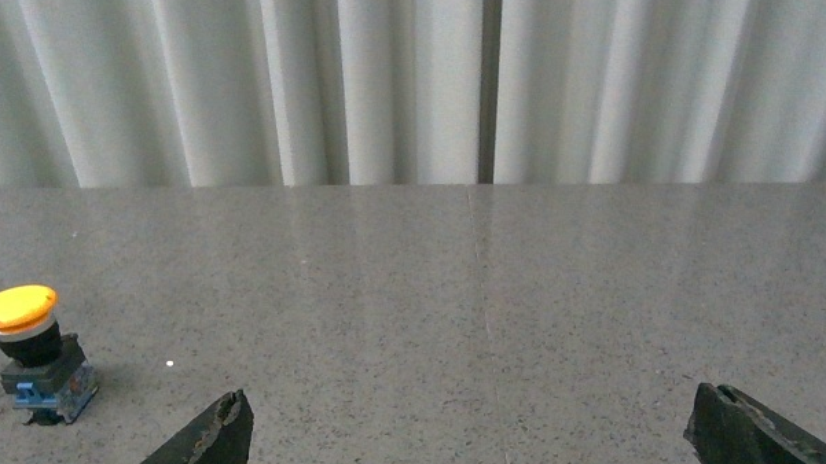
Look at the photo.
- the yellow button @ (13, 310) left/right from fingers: 22.1cm to the left
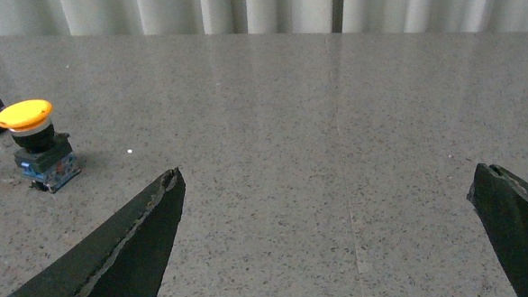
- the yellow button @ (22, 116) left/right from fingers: 22.6cm to the left
